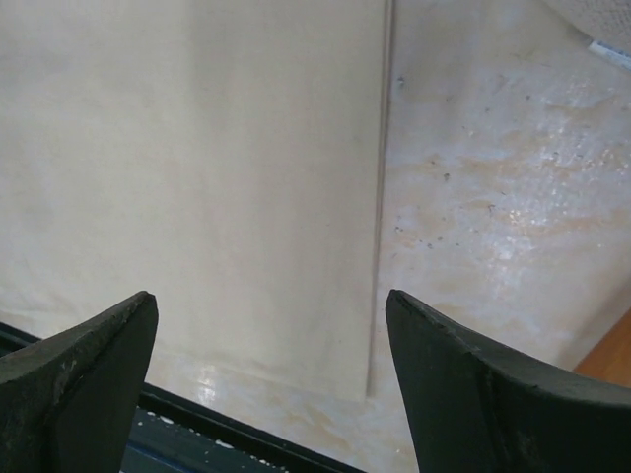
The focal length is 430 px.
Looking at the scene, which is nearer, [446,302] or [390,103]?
[390,103]

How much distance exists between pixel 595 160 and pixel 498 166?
0.04 metres

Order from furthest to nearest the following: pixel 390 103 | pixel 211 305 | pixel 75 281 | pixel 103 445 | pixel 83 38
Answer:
pixel 75 281, pixel 211 305, pixel 83 38, pixel 390 103, pixel 103 445

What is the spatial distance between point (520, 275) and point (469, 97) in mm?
105

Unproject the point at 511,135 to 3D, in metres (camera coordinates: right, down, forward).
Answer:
(0.098, -0.051, 0.222)

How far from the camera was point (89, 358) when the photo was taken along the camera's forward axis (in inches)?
3.59

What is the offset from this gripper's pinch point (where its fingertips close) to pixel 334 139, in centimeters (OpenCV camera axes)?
(2.6, -7.7, 9.8)

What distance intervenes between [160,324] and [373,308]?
184mm

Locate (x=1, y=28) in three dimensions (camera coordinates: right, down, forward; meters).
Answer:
(-0.217, -0.144, 0.276)

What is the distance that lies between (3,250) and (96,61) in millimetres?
225

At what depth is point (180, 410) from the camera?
15.84 inches

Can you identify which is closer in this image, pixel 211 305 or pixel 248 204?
pixel 248 204

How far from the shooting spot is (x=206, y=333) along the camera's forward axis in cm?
34.1

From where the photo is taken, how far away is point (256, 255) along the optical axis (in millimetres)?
295

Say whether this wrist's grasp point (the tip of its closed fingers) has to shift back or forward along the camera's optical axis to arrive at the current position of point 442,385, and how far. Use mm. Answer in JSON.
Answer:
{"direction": "back", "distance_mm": 46}

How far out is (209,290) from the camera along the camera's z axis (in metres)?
0.32

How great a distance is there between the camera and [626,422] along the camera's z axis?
0.05 m

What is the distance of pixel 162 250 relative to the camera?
1.042 feet

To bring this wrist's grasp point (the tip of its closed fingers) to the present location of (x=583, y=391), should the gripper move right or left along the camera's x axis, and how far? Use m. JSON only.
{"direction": "right", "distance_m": 0.057}

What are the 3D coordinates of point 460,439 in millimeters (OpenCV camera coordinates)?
(31, 43, 92)

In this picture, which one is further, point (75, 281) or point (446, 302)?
point (75, 281)

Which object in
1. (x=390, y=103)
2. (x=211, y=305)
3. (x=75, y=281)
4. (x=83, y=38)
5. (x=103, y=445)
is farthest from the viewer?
(x=75, y=281)

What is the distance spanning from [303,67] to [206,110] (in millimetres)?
68

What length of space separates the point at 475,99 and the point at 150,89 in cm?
19.2

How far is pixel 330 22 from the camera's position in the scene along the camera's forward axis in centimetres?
22.0

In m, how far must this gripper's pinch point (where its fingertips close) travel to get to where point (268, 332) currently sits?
0.18

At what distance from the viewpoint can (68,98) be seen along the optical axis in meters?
0.28
